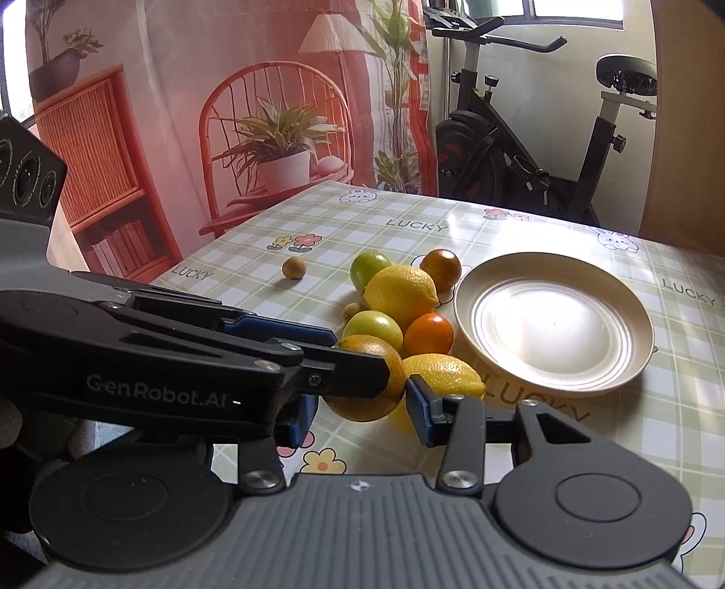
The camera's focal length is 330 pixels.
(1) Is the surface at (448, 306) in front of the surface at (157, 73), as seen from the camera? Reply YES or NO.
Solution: YES
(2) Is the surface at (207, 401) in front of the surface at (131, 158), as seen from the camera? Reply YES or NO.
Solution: YES
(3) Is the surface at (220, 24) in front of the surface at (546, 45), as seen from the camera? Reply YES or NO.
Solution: YES
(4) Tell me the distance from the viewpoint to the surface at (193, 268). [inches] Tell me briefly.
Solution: About 18.4 in.
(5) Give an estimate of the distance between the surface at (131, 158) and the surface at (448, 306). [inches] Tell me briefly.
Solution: Straight line: 26.0 in.
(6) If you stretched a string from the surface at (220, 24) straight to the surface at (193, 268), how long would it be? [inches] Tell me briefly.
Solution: I get 22.5 in.
